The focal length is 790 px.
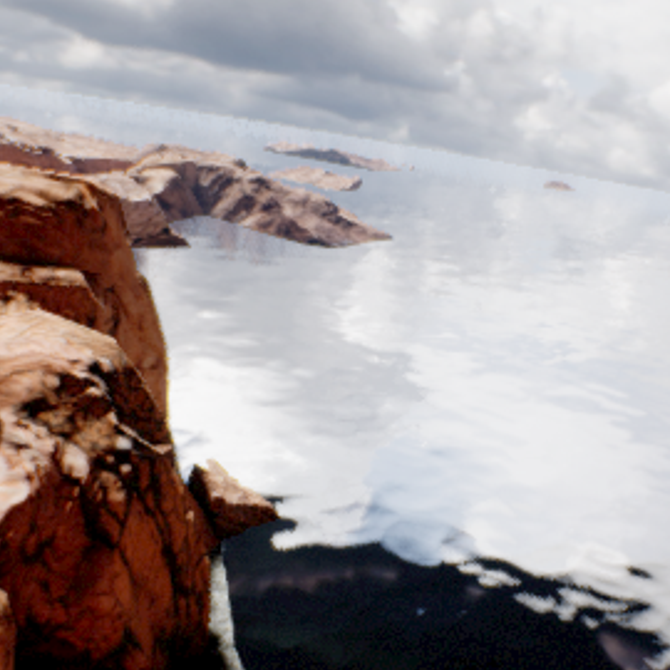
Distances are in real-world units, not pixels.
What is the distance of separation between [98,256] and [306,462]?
2213cm

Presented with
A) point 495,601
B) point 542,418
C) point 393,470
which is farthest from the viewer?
point 542,418

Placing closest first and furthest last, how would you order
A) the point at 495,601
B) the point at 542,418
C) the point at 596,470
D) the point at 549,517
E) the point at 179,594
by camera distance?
the point at 179,594 < the point at 495,601 < the point at 549,517 < the point at 596,470 < the point at 542,418

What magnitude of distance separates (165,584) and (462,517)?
1105 inches

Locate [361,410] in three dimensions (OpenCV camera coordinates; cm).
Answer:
(271, 741, 7355)

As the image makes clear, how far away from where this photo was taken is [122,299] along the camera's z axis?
2127 inches

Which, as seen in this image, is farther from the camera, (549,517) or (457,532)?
(549,517)

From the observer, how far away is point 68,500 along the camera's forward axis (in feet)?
91.2

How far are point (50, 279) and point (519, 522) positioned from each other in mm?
35441

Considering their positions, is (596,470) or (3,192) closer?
(3,192)

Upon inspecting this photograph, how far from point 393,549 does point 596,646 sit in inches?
553

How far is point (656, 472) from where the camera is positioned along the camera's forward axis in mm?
68339

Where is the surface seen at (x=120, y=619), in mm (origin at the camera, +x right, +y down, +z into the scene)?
(-7523, 10255, 28257)

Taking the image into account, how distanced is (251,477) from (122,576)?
2942 cm

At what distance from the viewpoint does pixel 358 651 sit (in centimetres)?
4088

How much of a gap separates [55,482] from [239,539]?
23761mm

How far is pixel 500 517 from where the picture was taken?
57.0 metres

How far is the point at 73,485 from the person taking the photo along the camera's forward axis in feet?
92.9

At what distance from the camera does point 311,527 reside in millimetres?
52532

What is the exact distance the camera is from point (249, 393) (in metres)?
74.2

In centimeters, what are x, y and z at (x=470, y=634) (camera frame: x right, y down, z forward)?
(778, 1711, 4332)

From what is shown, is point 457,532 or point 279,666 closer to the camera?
point 279,666

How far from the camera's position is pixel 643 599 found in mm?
48653
